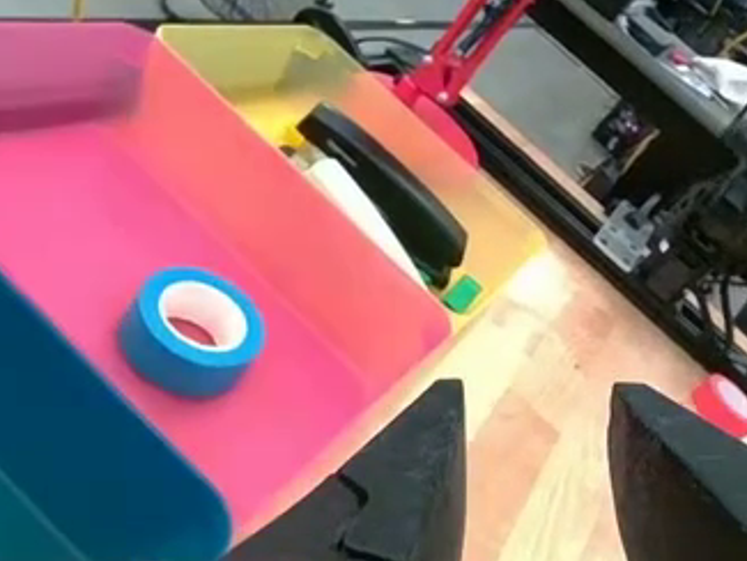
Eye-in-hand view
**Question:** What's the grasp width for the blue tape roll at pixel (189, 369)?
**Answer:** 0.058 m

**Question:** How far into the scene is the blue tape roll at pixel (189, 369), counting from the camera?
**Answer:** 0.335 m

